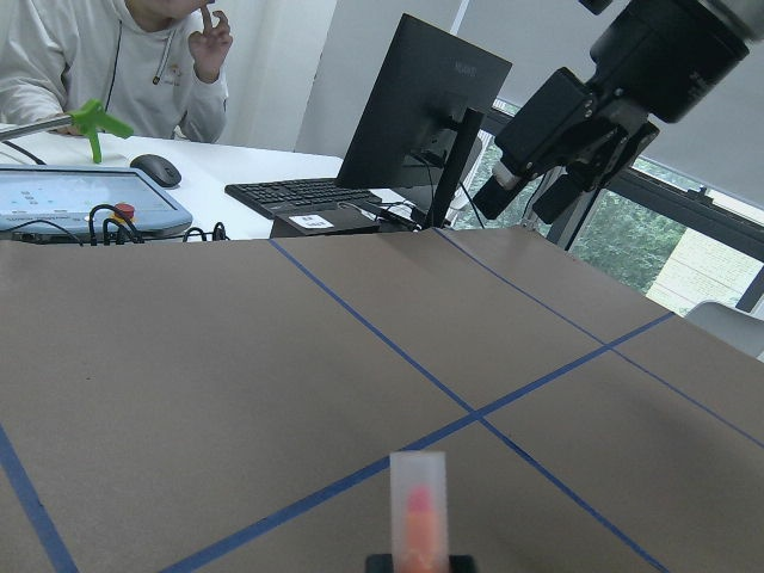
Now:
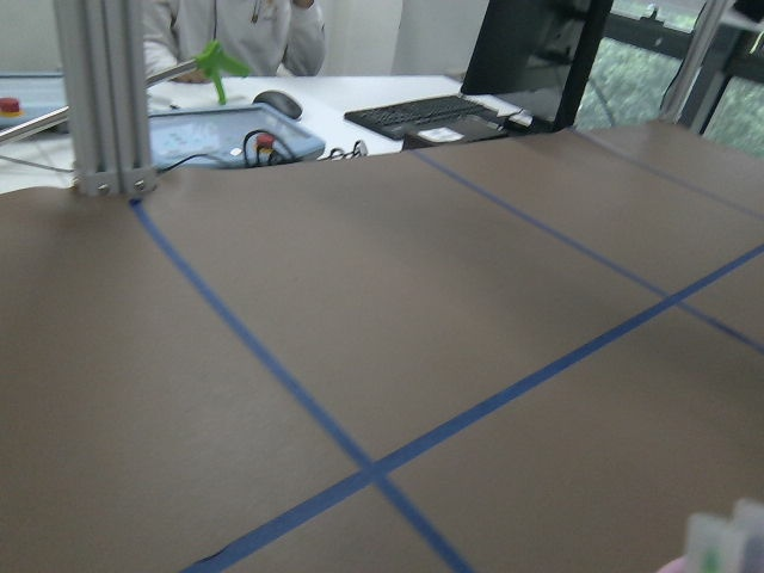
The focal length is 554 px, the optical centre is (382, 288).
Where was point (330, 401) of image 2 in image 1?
[76, 523]
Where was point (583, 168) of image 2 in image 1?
[434, 271]
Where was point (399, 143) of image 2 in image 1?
[270, 224]
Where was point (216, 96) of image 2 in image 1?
[91, 153]
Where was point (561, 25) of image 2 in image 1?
[437, 132]
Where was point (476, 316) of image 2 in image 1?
[274, 427]
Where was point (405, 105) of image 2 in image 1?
[291, 184]
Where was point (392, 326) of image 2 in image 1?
[178, 436]
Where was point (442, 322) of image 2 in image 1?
[234, 433]
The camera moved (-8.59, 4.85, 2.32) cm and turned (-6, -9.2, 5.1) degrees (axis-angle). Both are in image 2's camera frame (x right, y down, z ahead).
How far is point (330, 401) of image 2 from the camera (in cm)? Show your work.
Match in image 1: (76, 523)
Lens distortion: small
Without the rotation = (76, 523) rotated by (6, 9.2, -5.1) degrees = (209, 464)
Parallax in x = 209 - 330 = -121 px
Pixels from centre = 209 - 382 = -173 px
Depth = (focal length * move right - pixels from centre * move ahead) / parallax = (554 * (-8.59) - (-173) * 2.32) / (-121) = (-4758.86 - (-401.36)) / (-121) = -4357.5 / (-121) = 36.0 cm
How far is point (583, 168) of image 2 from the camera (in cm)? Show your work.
Match in image 1: (434, 271)
Lens distortion: small
Without the rotation = (434, 271) rotated by (6, 9.2, -5.1) degrees = (522, 202)
Parallax in x = 522 - 583 = -61 px
Pixels from centre = 522 - 382 = 140 px
Depth = (focal length * move right - pixels from centre * move ahead) / parallax = (554 * (-8.59) - 140 * 2.32) / (-61) = (-4758.86 - 324.8) / (-61) = -5083.66 / (-61) = 83.3 cm
